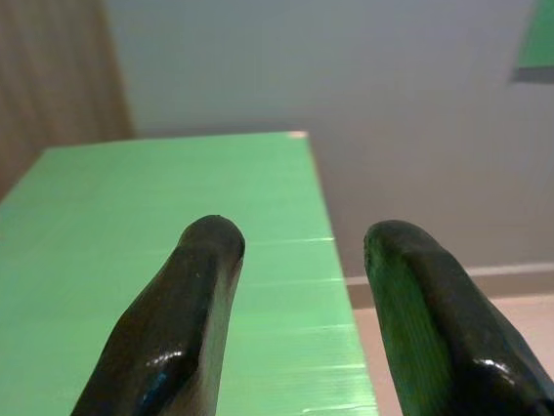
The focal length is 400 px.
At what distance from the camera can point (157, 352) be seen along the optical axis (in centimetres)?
5.7

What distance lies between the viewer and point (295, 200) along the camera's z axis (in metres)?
0.51

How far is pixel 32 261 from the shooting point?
443mm

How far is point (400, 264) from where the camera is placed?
0.262 ft

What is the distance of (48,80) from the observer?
2.597 feet

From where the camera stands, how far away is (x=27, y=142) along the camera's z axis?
2.785 feet

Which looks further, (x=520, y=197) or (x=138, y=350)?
(x=520, y=197)

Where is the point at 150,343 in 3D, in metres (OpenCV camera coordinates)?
(-0.018, 0.020, 0.058)

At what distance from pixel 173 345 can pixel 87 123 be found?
0.90m

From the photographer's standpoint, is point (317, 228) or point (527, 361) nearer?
point (527, 361)

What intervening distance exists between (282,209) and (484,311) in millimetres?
431

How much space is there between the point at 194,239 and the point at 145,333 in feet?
0.09

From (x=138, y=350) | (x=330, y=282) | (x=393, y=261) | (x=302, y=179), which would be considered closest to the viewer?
(x=138, y=350)

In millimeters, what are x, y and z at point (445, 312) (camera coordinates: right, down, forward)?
(27, 17, 64)

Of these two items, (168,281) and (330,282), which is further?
(330,282)

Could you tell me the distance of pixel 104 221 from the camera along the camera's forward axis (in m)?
0.50

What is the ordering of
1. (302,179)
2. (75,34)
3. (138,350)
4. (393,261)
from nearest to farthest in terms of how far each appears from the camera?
(138,350) < (393,261) < (302,179) < (75,34)

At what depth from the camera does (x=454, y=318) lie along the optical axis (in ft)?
0.20

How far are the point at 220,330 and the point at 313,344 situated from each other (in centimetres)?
27.6

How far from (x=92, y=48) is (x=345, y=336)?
2.422 ft

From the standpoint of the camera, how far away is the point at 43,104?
32.04 inches

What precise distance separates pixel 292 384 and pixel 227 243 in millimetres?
254

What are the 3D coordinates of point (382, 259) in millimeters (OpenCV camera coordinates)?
(24, 12, 92)
